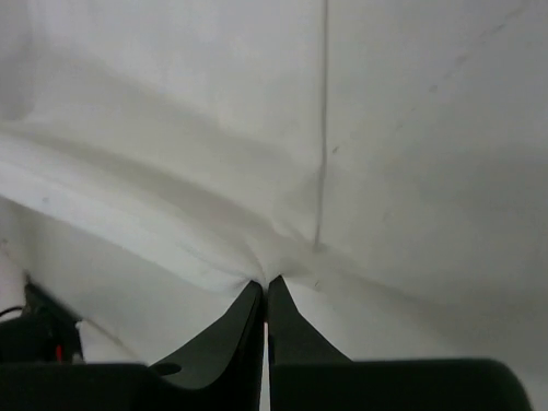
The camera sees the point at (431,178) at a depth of 146 millimeters.
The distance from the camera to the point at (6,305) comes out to 718 millimeters.
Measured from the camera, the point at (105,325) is 398 millimeters away.
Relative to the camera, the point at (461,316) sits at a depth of 145 millimeters.
